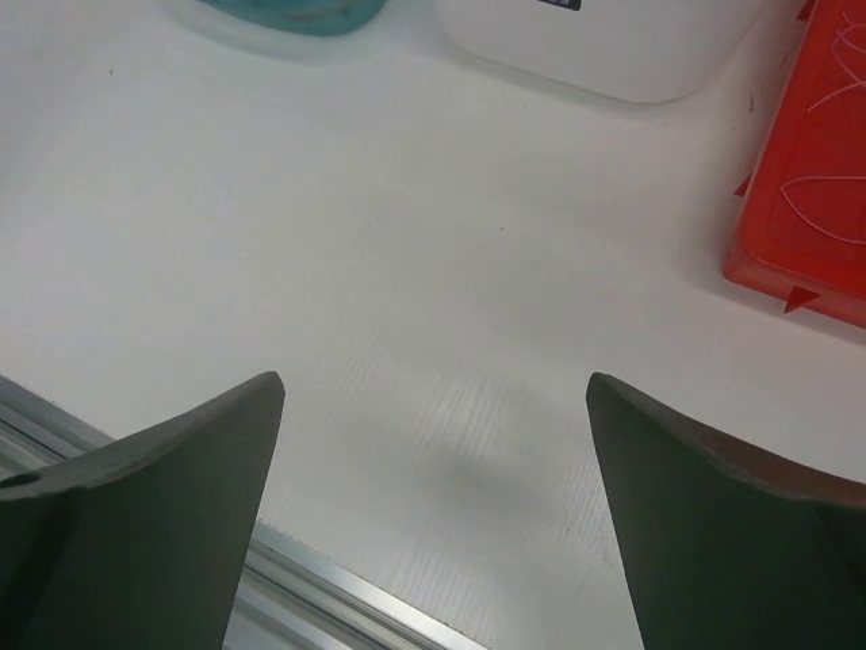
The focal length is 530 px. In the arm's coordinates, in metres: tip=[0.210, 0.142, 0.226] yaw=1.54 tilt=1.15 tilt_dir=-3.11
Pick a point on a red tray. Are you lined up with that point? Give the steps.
Red tray: pixel (826, 148)
Going straight down, the gripper lands at: (478, 439)
Offset right in the picture ≈ 0.242 m
Offset up in the picture ≈ 0.191 m
Picture right, in the arm's axes = (cos(yaw), sin(yaw)) = (cos(1.54), sin(1.54)) = (0.031, 1.000)
Picture up, in the arm's axes = (-sin(yaw), cos(yaw)) = (-1.000, 0.031)
Move = offset right × picture right + offset up × picture up = 0.242 × (0.031, 1.000) + 0.191 × (-1.000, 0.031) = (-0.183, 0.248) m
Goal = tip + move = (0.210, 0.142) + (-0.183, 0.248) = (0.027, 0.390) m
Length of the move = √((-0.183)² + 0.248²) = 0.308 m
Lined up (within 0.02 m)? 0.308 ≥ 0.02, so no
